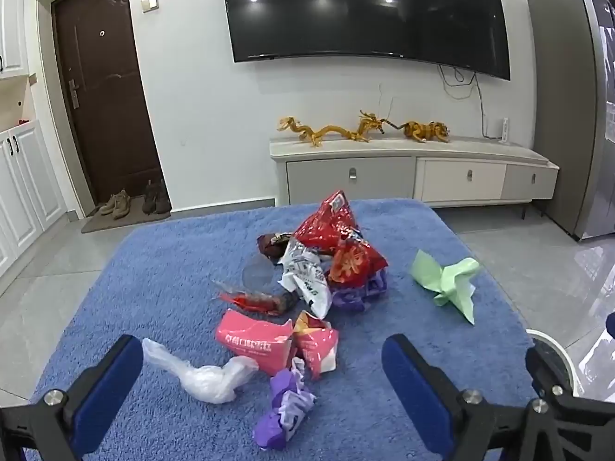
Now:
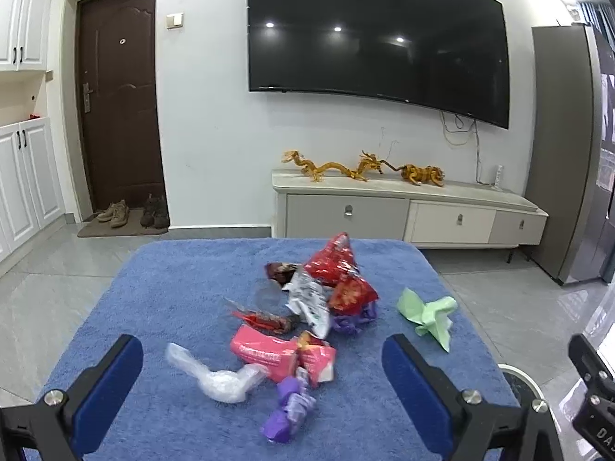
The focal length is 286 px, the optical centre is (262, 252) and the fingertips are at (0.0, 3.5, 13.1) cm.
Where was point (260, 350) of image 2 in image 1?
[248, 338]
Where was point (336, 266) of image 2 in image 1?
[333, 230]
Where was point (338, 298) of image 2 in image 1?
[338, 269]
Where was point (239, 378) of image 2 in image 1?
[223, 375]
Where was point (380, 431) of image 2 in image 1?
[397, 430]
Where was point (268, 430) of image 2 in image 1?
[259, 437]
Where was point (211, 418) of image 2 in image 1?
[197, 422]
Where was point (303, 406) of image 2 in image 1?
[300, 406]
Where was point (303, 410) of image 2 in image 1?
[299, 411]
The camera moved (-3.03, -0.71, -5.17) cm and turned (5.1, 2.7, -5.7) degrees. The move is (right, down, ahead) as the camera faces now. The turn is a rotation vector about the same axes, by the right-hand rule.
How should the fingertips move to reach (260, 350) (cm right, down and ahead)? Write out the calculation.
In image 1: (248, 338)
Lens distortion: small
With the camera's turn undone = (248, 338) rotated by (-5.1, -2.7, 5.7) degrees = (224, 364)
Disparity in x = 224 - 260 = -36 px
Pixels from centre = 224 - 262 = -38 px
Depth = (focal length * move right - pixels from centre * move ahead) / disparity = (286 * (-3.03) - (-38) * (-5.17)) / (-36) = (-866.58 - 196.46) / (-36) = -1063.04 / (-36) = 29.5 cm
Right of the camera ≈ -0.2 cm
Down from the camera ≈ 10.5 cm
From the fingertips = (right, down, depth) - fingertips = (-0.2, 10.5, 29.5) - (0.0, 3.5, 13.1) = (-0.2, 7.0, 16.4) cm
Between the fingers? no
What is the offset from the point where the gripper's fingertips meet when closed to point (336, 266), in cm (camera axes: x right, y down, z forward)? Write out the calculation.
In image 1: (333, 230)
Lens distortion: small
With the camera's turn undone = (333, 230) rotated by (-5.1, -2.7, 5.7) degrees = (319, 262)
Disparity in x = 319 - 336 = -17 px
Pixels from centre = 319 - 262 = 57 px
Depth = (focal length * move right - pixels from centre * move ahead) / disparity = (286 * (-3.03) - 57 * (-5.17)) / (-17) = (-866.58 - (-294.69)) / (-17) = -571.89 / (-17) = 33.6 cm
Right of the camera ≈ 8.9 cm
Down from the camera ≈ 1.7 cm
From the fingertips = (right, down, depth) - fingertips = (8.9, 1.7, 33.6) - (0.0, 3.5, 13.1) = (8.9, -1.8, 20.5) cm
Between the fingers? no
